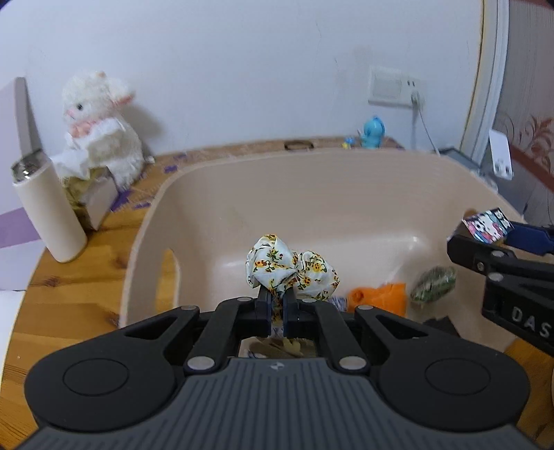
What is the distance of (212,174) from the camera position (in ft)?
0.688

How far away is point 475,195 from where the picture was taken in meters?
0.206

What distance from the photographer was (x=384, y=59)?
0.460 metres

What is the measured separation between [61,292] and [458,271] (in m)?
0.476

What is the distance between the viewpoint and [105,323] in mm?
211

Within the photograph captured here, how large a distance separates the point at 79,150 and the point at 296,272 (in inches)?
14.86

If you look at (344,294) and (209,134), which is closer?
(344,294)

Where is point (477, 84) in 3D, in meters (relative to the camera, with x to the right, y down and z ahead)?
(0.602, -0.421, 0.513)

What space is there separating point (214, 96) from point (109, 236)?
0.330 m

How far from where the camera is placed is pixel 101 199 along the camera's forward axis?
33.4 cm

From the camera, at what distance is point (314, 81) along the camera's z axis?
0.479 m

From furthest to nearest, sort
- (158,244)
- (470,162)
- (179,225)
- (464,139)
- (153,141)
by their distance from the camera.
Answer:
(464,139) → (470,162) → (153,141) → (179,225) → (158,244)

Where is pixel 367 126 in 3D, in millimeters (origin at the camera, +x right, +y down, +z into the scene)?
(191, -208, 495)

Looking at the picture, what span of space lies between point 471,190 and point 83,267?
0.468m

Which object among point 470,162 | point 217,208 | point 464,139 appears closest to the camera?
point 217,208

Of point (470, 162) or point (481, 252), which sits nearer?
point (481, 252)

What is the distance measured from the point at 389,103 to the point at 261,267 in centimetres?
57.8

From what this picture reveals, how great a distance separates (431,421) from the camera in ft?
0.111

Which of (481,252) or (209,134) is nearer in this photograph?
(481,252)

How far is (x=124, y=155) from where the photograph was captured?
0.390 m

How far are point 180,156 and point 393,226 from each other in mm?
421

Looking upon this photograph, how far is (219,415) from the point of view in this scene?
41mm

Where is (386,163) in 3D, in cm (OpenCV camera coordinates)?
(10.9, -6.1, 23.8)
